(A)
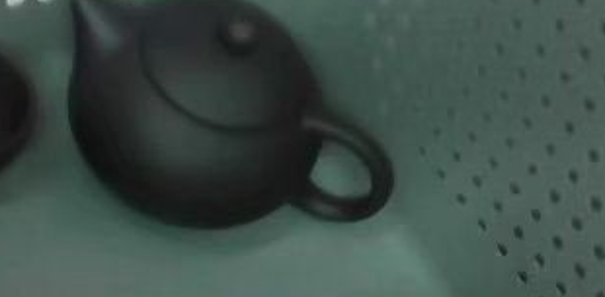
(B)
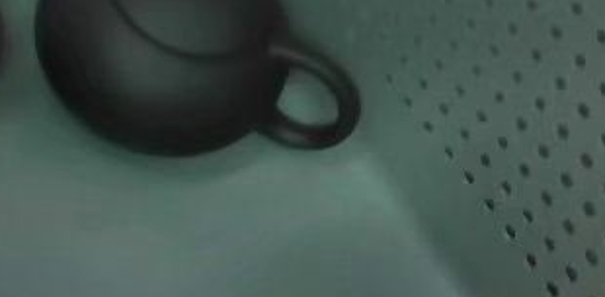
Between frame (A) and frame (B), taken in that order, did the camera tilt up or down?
Down.
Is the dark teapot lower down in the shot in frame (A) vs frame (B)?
Yes.
